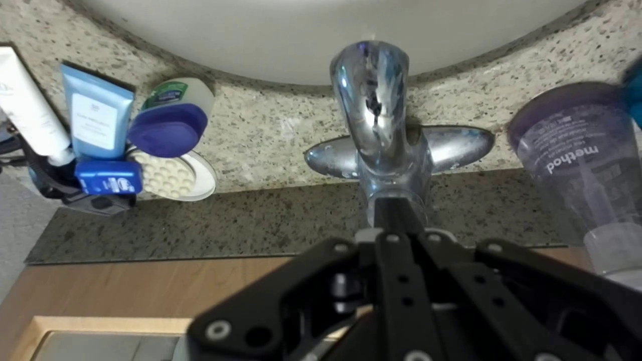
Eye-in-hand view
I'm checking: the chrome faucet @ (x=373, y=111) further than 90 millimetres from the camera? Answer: Yep
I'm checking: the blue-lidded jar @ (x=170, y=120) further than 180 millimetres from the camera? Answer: Yep
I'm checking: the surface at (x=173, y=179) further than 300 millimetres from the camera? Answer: Yep
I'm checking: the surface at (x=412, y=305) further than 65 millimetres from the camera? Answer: Yep
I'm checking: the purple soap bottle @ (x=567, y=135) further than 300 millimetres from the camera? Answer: Nope
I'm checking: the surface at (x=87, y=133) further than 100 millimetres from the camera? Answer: Yep
